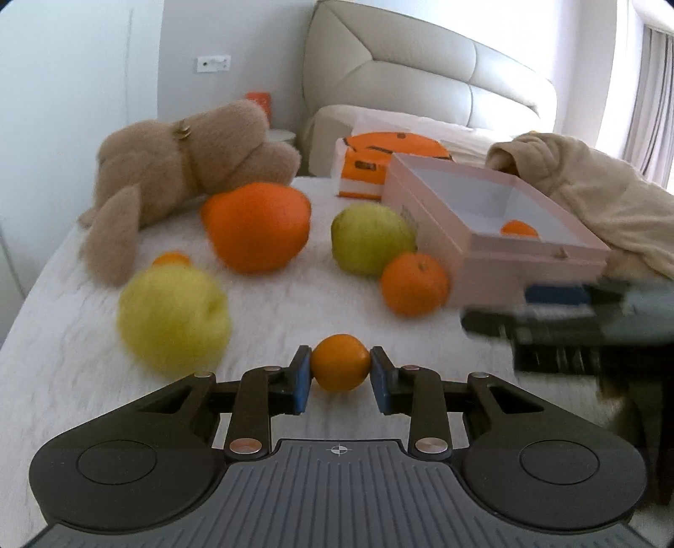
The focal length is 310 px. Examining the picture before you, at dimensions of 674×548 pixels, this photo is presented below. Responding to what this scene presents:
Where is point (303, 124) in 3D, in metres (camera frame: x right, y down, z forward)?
(-0.169, -0.756, 1.420)

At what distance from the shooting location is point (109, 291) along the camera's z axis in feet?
0.647

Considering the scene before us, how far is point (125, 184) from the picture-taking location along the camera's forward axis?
0.223 meters

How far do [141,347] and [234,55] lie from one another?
158.2 cm

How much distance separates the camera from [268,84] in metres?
1.321

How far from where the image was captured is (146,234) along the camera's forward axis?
0.874 ft

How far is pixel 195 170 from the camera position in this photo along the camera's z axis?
26.7 centimetres

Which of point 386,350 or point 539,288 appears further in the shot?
point 539,288

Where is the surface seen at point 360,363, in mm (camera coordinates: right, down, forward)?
(9, 35, 128)

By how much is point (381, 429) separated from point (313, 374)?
0.051 m

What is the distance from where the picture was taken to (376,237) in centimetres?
22.8

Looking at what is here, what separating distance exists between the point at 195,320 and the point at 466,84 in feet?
6.160

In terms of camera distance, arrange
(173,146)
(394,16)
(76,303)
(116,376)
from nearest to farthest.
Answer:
(116,376) → (76,303) → (173,146) → (394,16)

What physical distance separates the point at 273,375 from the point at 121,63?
1179mm

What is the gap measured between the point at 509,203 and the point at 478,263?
0.260m

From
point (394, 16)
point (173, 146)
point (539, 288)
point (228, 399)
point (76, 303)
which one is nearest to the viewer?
point (228, 399)

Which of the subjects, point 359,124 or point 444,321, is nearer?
point 444,321

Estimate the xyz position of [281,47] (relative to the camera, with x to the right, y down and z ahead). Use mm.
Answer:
(-277, -1120, 1216)

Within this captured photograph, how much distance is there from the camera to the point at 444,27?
1244mm

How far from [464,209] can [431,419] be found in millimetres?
391

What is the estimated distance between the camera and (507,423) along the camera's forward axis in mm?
63

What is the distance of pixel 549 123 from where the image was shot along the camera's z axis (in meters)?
1.722
